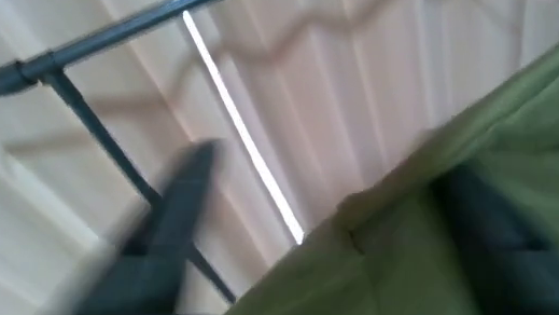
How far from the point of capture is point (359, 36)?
27.30 inches

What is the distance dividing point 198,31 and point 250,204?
420 mm

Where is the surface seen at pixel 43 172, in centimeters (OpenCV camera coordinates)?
(-43.7, 2.7, 67.1)

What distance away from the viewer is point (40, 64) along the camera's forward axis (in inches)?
16.74

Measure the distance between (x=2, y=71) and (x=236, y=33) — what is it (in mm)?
335

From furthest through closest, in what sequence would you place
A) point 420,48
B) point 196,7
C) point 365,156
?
point 365,156
point 420,48
point 196,7

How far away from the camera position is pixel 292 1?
60.8cm

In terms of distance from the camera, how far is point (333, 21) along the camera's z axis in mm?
655

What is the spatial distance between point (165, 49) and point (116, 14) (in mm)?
94

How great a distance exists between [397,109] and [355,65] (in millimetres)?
144

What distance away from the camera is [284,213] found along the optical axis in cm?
86.4

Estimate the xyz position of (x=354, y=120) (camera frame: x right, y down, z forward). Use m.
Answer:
(0.164, -0.082, 0.770)

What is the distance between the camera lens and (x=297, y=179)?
2.724 feet

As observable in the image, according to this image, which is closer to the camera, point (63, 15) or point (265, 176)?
point (63, 15)

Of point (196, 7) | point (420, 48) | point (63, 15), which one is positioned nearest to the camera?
point (196, 7)

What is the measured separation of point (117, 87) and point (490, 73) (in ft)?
2.497

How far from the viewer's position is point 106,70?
61.6 cm

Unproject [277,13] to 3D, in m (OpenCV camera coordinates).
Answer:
(-0.004, -0.254, 0.630)

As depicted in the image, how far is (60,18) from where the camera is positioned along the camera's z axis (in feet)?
1.848

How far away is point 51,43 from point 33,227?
432mm

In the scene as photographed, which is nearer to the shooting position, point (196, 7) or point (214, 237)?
point (196, 7)

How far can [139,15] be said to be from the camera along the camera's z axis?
16.44 inches
